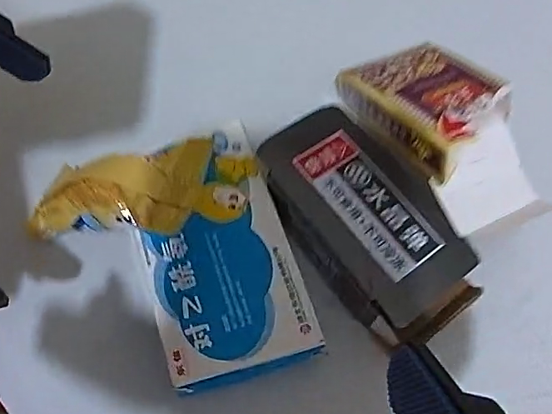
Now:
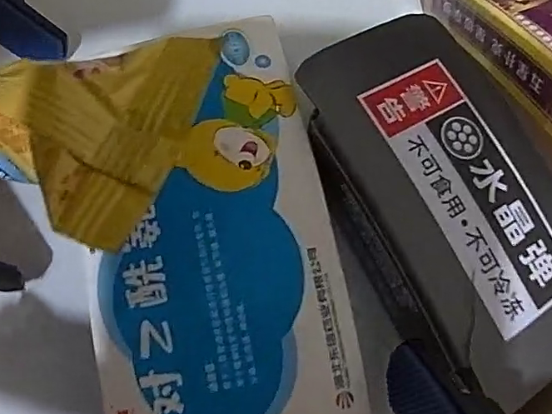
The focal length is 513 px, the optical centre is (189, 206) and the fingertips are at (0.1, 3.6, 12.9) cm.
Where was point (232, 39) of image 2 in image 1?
[218, 136]
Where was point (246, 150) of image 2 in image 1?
[231, 198]
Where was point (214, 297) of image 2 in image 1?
[222, 279]
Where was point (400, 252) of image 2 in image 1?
[327, 243]
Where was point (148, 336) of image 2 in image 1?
[187, 306]
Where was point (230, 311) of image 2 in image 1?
[232, 286]
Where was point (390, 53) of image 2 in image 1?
[311, 132]
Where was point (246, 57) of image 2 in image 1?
[226, 146]
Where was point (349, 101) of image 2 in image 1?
[287, 163]
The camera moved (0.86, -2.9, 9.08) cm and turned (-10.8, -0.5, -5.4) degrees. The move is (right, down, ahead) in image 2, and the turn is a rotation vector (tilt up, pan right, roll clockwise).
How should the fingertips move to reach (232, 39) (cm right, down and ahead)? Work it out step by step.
Same point in image 1: (218, 136)
Lens distortion: small
Without the rotation = (218, 136) rotated by (10.8, 0.5, 5.4) degrees = (235, 37)
Shift in x = 235 - 232 = 3 px, too small to triangulate
Depth by eye ≈ 13.6 cm
Right of the camera ≈ 1.2 cm
Down from the camera ≈ -4.6 cm
From the fingertips = (right, down, depth) - fingertips = (1.2, -4.6, 13.6) - (0.1, 3.6, 12.9) = (1.1, -8.2, 0.7) cm
Would closing now pinch that exact spot? no
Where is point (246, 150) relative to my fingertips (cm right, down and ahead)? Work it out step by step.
Same point in image 1: (231, 198)
Lens distortion: small
Without the rotation = (231, 198) rotated by (10.8, 0.5, 5.4) degrees = (242, 104)
Shift in y = 104 - 150 = -46 px
Pixels from centre = 104 - 206 = -102 px
Depth = (focal length · move down - pixels from centre · move ahead) / shift = (513 · (-2.9) - (-102) · 9.08) / (-46) = (-1487.7 - (-926.16)) / (-46) = -561.54 / (-46) = 12.2 cm
Right of the camera = (x - centre x) · depth / focal length = (246 - 189) · 12.2 / 513 = 1.4 cm
Down from the camera = (y - centre y) · depth / focal length = (150 - 206) · 12.2 / 513 = -1.3 cm
From the fingertips = (right, down, depth) - fingertips = (1.4, -1.3, 12.2) - (0.1, 3.6, 12.9) = (1.3, -4.9, -0.7) cm
Would closing now pinch that exact spot? no
